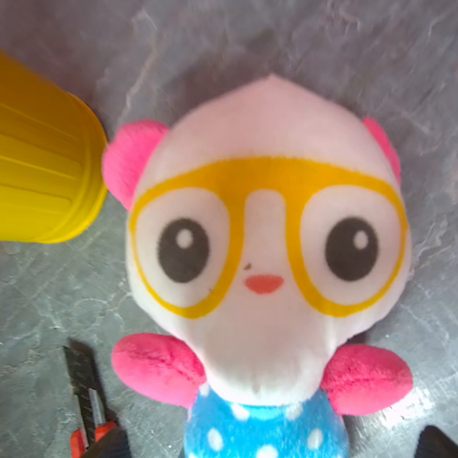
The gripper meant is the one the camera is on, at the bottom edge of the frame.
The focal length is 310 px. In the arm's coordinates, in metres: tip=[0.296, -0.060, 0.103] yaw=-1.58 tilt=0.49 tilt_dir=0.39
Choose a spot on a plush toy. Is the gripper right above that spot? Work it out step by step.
Plush toy: at (269, 235)
Spot straight below the gripper: (277, 411)
Error right in the picture ≈ 0.001 m
Error up in the picture ≈ 0.061 m
Picture right, in the arm's axes = (cos(yaw), sin(yaw)) = (cos(-1.58), sin(-1.58)) = (-0.009, -1.000)
Picture up, in the arm's axes = (-sin(yaw), cos(yaw)) = (1.000, -0.009)
Move = error right × picture right + error up × picture up = 0.001 × (-0.009, -1.000) + 0.061 × (1.000, -0.009) = (0.061, -0.002) m
New position = tip + move = (0.296, -0.060) + (0.061, -0.002) = (0.357, -0.062) m
Length of the move = √(0.061² + (-0.002)²) = 0.061 m
Lined up (within 0.02 m)? 0.061 ≥ 0.02, so no
